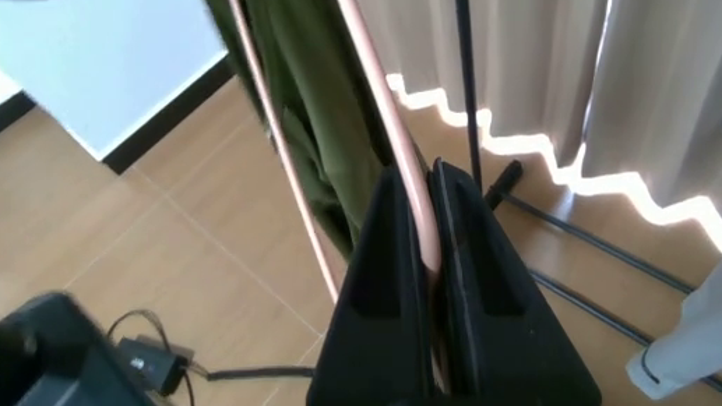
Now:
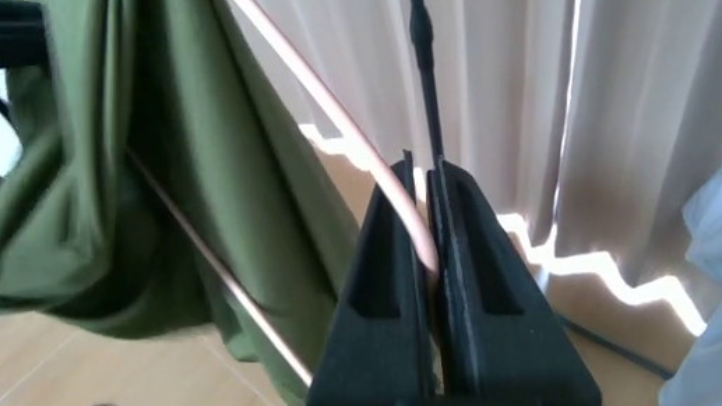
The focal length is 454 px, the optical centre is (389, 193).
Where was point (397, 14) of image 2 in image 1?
out of view
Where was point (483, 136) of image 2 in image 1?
[514, 44]
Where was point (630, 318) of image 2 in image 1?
[656, 238]
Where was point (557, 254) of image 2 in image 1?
[584, 175]
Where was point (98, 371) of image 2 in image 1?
[134, 281]
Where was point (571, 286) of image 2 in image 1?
[597, 207]
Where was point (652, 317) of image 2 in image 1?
[680, 236]
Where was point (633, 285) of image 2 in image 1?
[662, 205]
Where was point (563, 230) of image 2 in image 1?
[592, 150]
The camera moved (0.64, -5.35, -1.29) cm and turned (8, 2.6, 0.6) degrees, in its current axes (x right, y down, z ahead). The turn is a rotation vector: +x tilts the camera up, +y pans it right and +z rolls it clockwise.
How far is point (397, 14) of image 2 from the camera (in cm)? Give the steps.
In image 1: out of view, so can't triangulate
Estimated depth: about 93.8 cm
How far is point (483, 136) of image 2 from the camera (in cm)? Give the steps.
In image 1: (514, 44)
Lens distortion: small
With the camera's turn undone = (514, 44) rotated by (-8, -2.6, -0.6) degrees = (487, 112)
Parallax in y = 112 - 136 = -24 px
Pixels from centre = 112 - 193 = -81 px
Depth = (focal length * move down - pixels from centre * move ahead) / parallax = (454 * (-5.35) - (-81) * (-1.29)) / (-24) = (-2428.9 - 104.49) / (-24) = -2533.39 / (-24) = 105.6 cm
